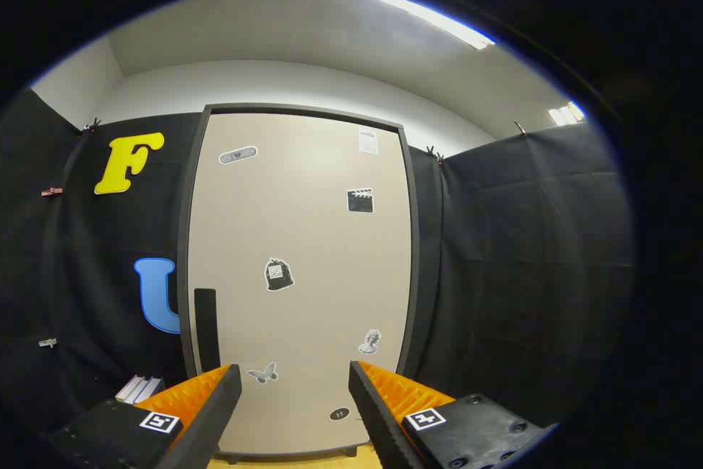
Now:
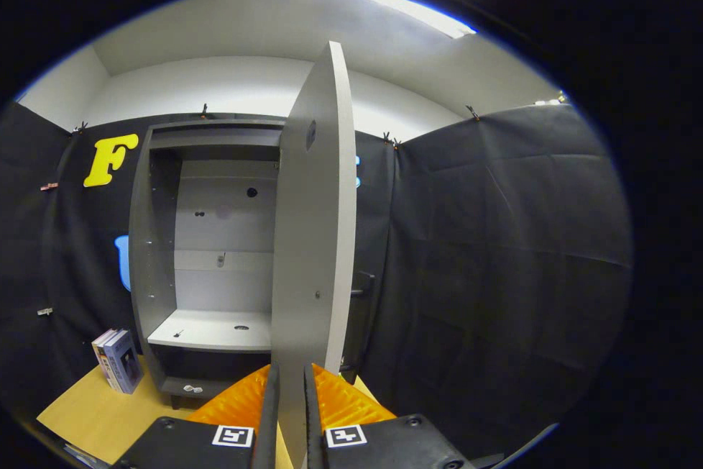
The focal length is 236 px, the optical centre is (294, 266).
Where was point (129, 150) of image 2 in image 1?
[152, 151]
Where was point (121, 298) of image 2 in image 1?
[144, 336]
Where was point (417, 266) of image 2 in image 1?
[475, 287]
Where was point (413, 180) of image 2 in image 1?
[463, 197]
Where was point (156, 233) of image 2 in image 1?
hidden
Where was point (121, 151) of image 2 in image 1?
[142, 152]
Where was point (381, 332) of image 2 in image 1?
[435, 359]
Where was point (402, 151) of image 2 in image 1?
[447, 167]
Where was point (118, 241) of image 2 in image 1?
[140, 264]
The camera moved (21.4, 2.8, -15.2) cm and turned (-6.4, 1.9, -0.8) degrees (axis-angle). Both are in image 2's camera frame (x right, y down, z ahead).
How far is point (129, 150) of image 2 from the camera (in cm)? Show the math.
Match in image 1: (152, 151)
Lens distortion: too large to triangulate
Estimated depth: about 81.7 cm
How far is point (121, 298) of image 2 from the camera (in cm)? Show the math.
Match in image 1: (144, 336)
Lens distortion: too large to triangulate
Estimated depth: about 85.3 cm
